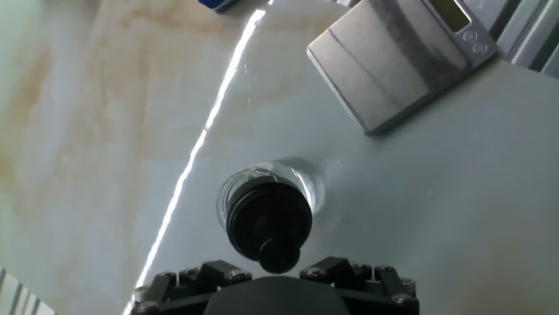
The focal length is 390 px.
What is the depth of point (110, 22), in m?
0.483
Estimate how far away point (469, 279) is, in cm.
34.2
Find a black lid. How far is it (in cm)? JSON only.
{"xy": [271, 215], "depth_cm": 28.2}
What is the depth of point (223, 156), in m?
0.432
